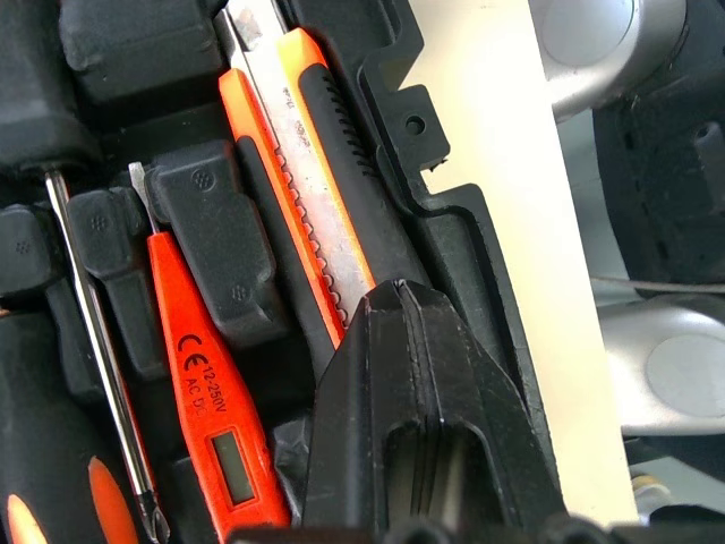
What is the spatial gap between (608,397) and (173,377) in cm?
12.4

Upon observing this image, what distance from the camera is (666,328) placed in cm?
28.7

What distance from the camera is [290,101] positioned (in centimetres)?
11.0

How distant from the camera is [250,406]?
0.336 feet

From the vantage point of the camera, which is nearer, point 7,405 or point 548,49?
point 7,405

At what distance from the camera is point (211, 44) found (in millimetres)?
115

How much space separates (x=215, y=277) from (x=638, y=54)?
0.32m

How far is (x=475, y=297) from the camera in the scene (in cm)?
11.1

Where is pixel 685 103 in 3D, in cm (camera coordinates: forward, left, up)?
(29.2, -21.6, 11.5)

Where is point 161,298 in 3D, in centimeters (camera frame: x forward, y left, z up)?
(10.2, 4.6, -0.5)

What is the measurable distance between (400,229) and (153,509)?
0.09 m

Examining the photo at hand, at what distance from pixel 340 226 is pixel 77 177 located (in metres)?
0.07

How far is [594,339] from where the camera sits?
0.14m

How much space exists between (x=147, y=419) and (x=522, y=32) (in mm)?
160

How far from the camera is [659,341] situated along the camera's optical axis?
0.28 meters

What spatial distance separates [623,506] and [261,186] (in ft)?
0.46

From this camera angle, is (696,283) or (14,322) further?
(696,283)

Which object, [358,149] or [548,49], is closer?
[358,149]

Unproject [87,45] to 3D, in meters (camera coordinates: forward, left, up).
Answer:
(0.108, 0.068, 0.057)

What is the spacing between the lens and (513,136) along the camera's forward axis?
0.14 m

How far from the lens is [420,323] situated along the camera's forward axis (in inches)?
2.98
